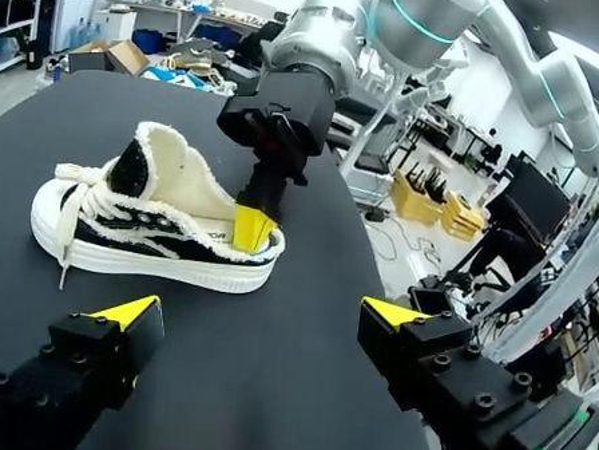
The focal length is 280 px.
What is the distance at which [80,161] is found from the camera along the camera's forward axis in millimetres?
293

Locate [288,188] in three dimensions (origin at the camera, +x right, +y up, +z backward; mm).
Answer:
(-18, 58, -447)

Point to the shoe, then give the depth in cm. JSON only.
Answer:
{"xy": [153, 224], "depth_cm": 19.2}

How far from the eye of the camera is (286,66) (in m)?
0.260

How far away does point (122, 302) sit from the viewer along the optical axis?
0.687ft

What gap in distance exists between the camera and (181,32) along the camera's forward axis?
3.196m

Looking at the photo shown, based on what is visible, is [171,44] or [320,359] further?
[171,44]

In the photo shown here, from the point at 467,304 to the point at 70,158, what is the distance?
4.734 feet

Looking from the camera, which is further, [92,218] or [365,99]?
[365,99]

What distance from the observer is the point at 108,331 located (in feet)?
0.201

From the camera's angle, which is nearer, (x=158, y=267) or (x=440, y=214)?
(x=158, y=267)

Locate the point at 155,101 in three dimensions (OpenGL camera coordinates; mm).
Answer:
(-298, 259, -497)

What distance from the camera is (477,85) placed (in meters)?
4.538

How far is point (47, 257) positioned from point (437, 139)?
5754 mm

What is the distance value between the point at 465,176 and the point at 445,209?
2.811 meters

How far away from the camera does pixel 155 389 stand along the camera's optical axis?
17.3cm

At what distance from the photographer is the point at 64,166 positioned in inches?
7.09

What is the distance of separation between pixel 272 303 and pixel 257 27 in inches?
165.63
